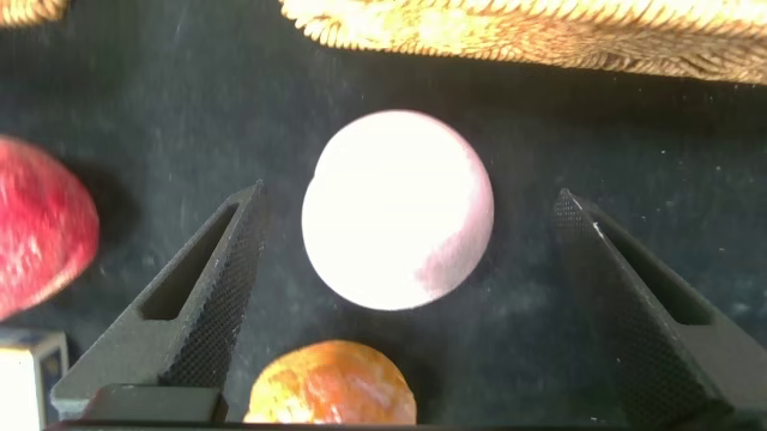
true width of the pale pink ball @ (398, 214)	61 mm.
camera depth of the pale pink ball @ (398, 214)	119 mm.
